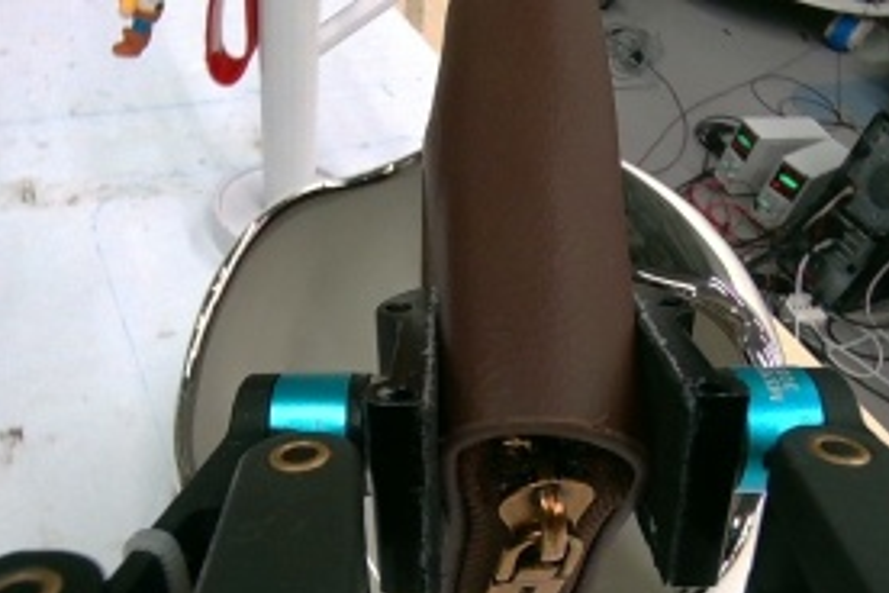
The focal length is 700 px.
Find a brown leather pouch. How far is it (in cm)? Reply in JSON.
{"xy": [526, 259], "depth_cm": 9.8}
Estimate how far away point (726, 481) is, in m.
0.086
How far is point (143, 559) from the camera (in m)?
0.068
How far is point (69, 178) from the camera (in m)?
0.289
